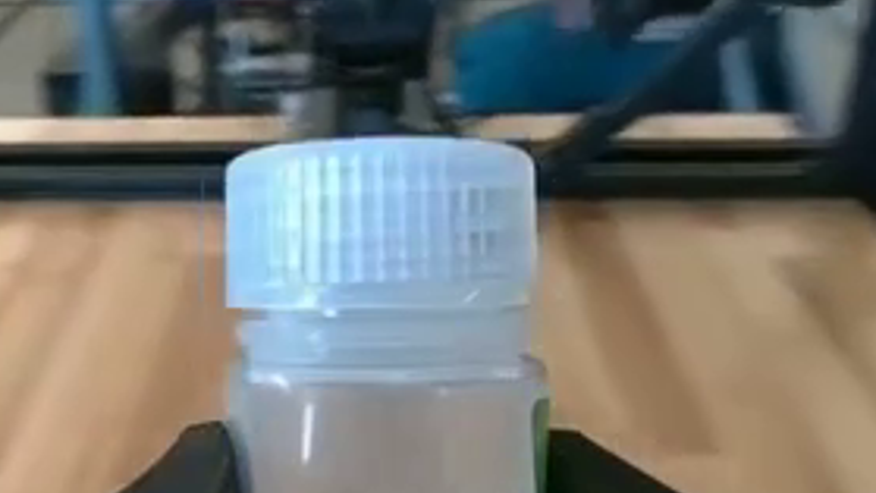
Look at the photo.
- wondering how long the white cap located at (378, 221) is
[cm] Tell me briefly.
- The longest visible dimension of the white cap located at (378, 221) is 3 cm.
- What depth does the camera see the white cap located at (378, 221) at? [cm] Tell me briefly.
- Looking through the camera, the white cap located at (378, 221) is about 10 cm away.
